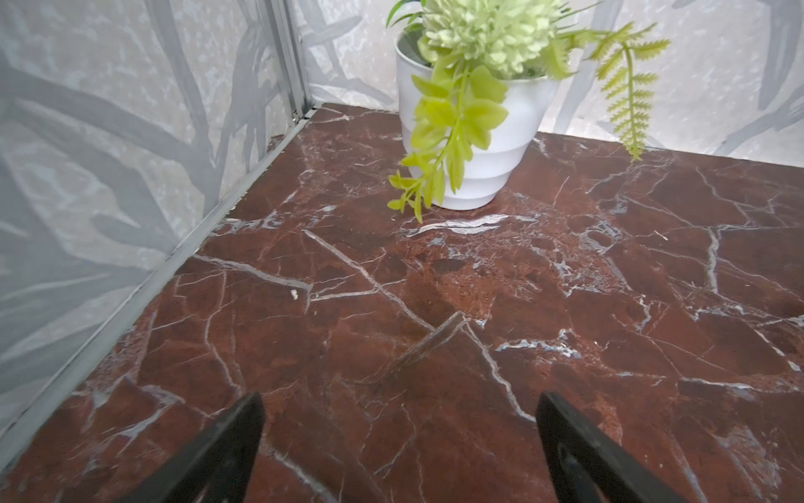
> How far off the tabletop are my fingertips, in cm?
8
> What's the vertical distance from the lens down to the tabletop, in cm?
18
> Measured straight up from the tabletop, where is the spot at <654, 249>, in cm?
0
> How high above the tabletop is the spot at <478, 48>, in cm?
14
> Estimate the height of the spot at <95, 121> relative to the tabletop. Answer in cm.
7
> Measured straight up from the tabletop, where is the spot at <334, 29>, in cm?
7
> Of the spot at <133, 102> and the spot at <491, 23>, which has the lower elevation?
spot at <133, 102>
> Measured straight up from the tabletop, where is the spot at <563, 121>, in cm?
0
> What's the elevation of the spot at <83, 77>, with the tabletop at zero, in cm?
10
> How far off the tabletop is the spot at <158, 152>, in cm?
3
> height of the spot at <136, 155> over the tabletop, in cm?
4
